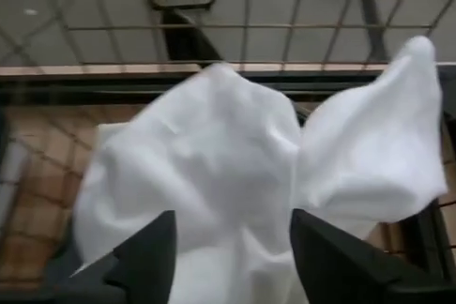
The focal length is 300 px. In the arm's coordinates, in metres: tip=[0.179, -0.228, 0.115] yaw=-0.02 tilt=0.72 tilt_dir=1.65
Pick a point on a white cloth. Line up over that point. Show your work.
White cloth: at (250, 178)
Where the gripper would land: (237, 238)
Offset right in the picture ≈ 0.007 m
Offset up in the picture ≈ 0.025 m
Picture right, in the arm's axes = (cos(yaw), sin(yaw)) = (cos(-0.02), sin(-0.02)) = (1.000, -0.020)
Picture up, in the arm's axes = (-sin(yaw), cos(yaw)) = (0.020, 1.000)
Move = offset right × picture right + offset up × picture up = 0.007 × (1.000, -0.020) + 0.025 × (0.020, 1.000) = (0.007, 0.025) m
New position = tip + move = (0.179, -0.228) + (0.007, 0.025) = (0.186, -0.203) m
Length of the move = √(0.007² + 0.025²) = 0.026 m
Lined up before moving (within 0.02 m)? 0.026 ≥ 0.02, so no
